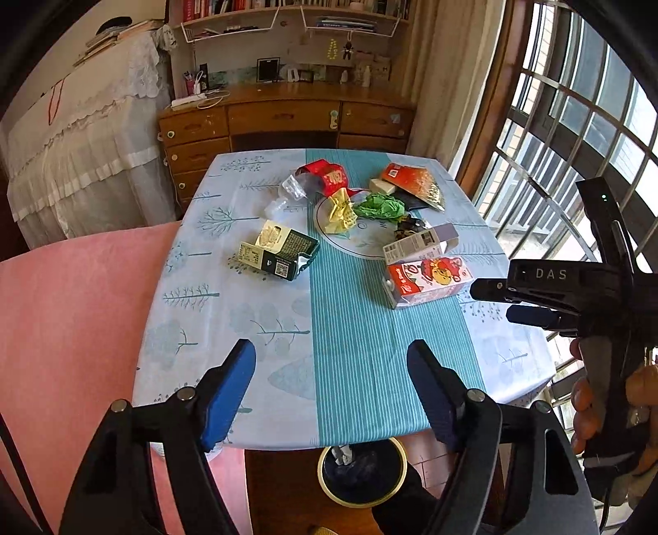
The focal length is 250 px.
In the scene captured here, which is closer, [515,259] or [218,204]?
[515,259]

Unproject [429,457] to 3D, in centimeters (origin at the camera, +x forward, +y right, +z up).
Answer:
(72.3, 38.3, -67.2)

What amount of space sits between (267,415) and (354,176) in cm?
50.8

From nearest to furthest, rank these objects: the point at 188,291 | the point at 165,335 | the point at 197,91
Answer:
the point at 165,335, the point at 188,291, the point at 197,91

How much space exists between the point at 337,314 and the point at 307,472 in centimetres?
72.1

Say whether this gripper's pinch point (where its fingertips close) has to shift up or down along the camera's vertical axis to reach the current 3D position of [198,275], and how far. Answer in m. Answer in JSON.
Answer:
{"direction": "up", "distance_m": 0.040}

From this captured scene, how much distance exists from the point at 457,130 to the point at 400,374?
2.798 feet

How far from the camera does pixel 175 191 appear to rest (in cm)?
118.9

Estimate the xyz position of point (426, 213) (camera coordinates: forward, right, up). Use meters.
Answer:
(0.489, 0.205, 0.134)

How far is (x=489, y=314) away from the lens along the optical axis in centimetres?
35.0

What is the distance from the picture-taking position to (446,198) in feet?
1.76

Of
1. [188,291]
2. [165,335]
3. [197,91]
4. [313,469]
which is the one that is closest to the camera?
[165,335]

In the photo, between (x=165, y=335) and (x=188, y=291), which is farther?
(x=188, y=291)

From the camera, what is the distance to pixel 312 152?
61.2cm

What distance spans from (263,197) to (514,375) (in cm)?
54.8

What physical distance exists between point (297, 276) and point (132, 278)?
1.495 ft

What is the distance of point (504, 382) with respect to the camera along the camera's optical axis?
280 mm

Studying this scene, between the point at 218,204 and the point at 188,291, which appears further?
the point at 218,204

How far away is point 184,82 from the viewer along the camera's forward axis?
2.772 feet

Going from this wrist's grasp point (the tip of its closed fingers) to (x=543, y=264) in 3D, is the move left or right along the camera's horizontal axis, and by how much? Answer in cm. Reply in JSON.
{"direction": "right", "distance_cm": 12.9}

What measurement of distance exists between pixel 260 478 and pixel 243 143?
1.35 metres

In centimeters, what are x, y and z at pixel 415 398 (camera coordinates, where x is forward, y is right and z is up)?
(27.0, 10.7, -14.6)

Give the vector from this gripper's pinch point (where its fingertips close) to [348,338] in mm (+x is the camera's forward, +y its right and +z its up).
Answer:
(184, 26, -41)

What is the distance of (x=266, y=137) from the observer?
3.222 ft

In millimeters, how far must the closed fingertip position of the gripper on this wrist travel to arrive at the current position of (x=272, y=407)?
177

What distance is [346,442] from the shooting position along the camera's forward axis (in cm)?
24.0

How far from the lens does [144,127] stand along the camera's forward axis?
30.90 inches
